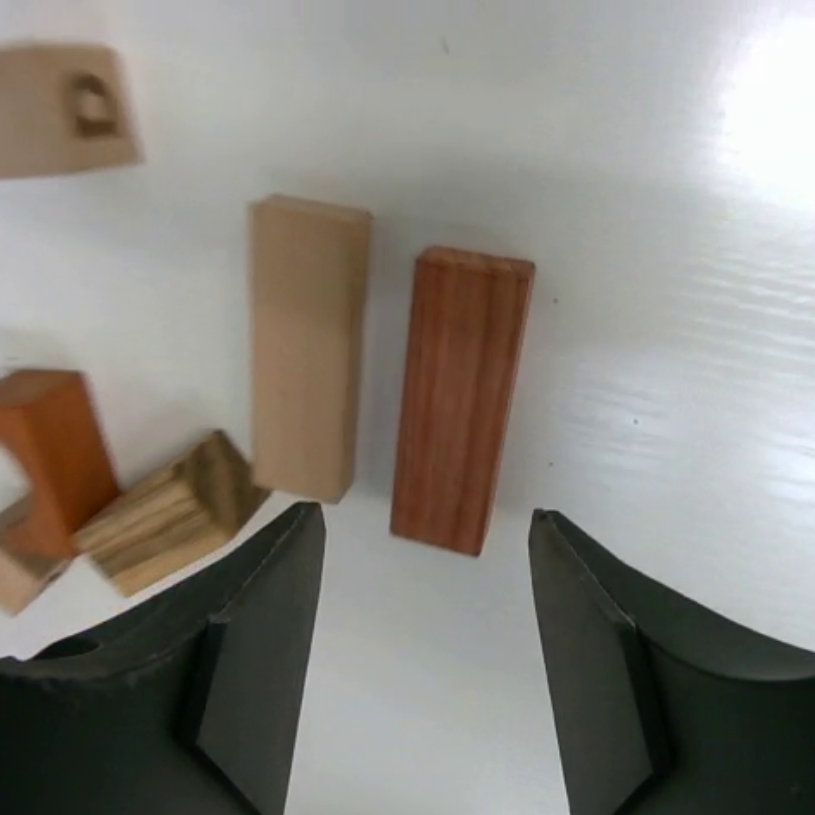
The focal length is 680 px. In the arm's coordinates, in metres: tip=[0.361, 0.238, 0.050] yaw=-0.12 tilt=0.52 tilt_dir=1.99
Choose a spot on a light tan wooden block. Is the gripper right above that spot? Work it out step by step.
Light tan wooden block: at (308, 268)
Spot straight below the gripper: (468, 439)
Offset right in the picture ≈ -0.044 m
Offset up in the picture ≈ 0.045 m
Picture right, in the arm's axes = (cos(yaw), sin(yaw)) = (cos(-0.12), sin(-0.12)) = (0.993, -0.120)
Picture up, in the arm's axes = (-sin(yaw), cos(yaw)) = (0.120, 0.993)
Move = offset right × picture right + offset up × picture up = -0.044 × (0.993, -0.120) + 0.045 × (0.120, 0.993) = (-0.038, 0.050) m
New position = tip + move = (0.361, 0.238) + (-0.038, 0.050) = (0.323, 0.288) m
Length of the move = √((-0.038)² + 0.050²) = 0.063 m
Lined up (within 0.02 m)? 0.063 ≥ 0.02, so no
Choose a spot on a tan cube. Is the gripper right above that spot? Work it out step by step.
Tan cube: at (9, 577)
Spot straight below the gripper: (468, 439)
Offset right in the picture ≈ -0.170 m
Offset up in the picture ≈ -0.073 m
Picture right, in the arm's axes = (cos(yaw), sin(yaw)) = (cos(-0.12), sin(-0.12)) = (0.993, -0.120)
Picture up, in the arm's axes = (-sin(yaw), cos(yaw)) = (0.120, 0.993)
Move = offset right × picture right + offset up × picture up = -0.170 × (0.993, -0.120) + (-0.073) × (0.120, 0.993) = (-0.178, -0.052) m
New position = tip + move = (0.361, 0.238) + (-0.178, -0.052) = (0.183, 0.186) m
Length of the move = √((-0.178)² + (-0.052)²) = 0.185 m
Lined up (within 0.02 m)? 0.185 ≥ 0.02, so no
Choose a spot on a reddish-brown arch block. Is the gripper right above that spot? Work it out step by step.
Reddish-brown arch block: at (35, 413)
Spot straight below the gripper: (468, 439)
Offset right in the picture ≈ -0.141 m
Offset up in the picture ≈ -0.004 m
Picture right, in the arm's axes = (cos(yaw), sin(yaw)) = (cos(-0.12), sin(-0.12)) = (0.993, -0.120)
Picture up, in the arm's axes = (-sin(yaw), cos(yaw)) = (0.120, 0.993)
Move = offset right × picture right + offset up × picture up = -0.141 × (0.993, -0.120) + (-0.004) × (0.120, 0.993) = (-0.140, 0.013) m
New position = tip + move = (0.361, 0.238) + (-0.140, 0.013) = (0.221, 0.251) m
Length of the move = √((-0.140)² + 0.013²) = 0.141 m
Lined up (within 0.02 m)? 0.141 ≥ 0.02, so no
